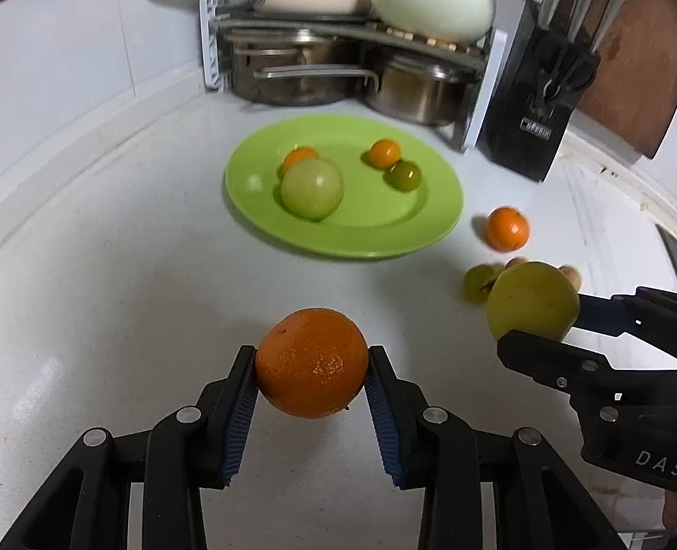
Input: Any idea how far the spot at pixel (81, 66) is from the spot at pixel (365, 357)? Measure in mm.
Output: 418 mm.
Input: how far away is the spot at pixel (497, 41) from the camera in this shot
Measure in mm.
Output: 245 mm.
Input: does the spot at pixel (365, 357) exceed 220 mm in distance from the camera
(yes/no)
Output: No.
